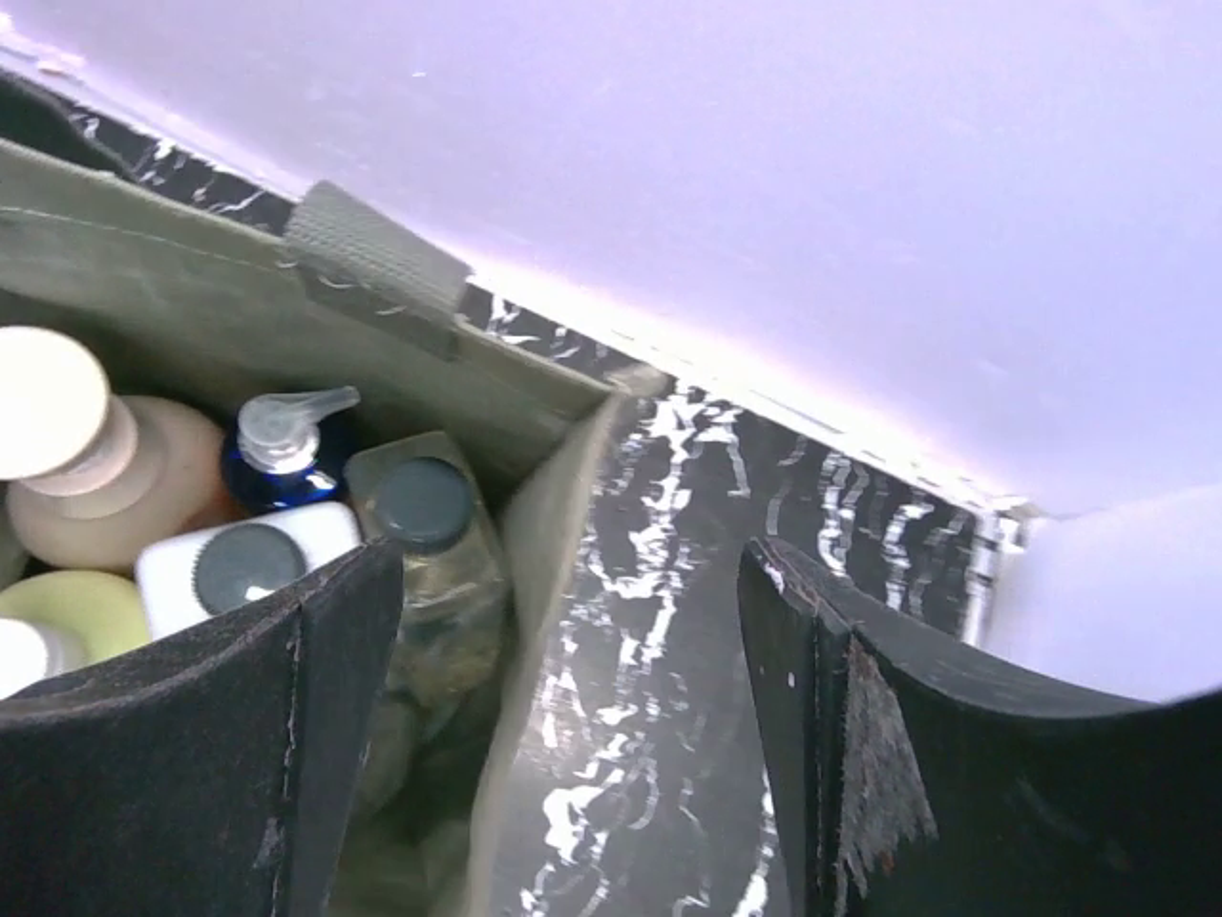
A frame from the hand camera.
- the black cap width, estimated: 0.036 m
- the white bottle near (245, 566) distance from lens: 0.251 m
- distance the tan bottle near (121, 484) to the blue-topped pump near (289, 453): 0.059 m
